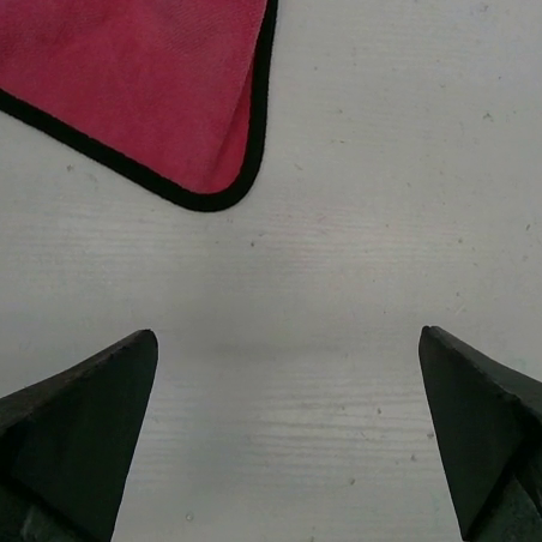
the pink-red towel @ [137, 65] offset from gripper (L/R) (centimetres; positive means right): -8.4
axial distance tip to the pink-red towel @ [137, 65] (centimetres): 15.9
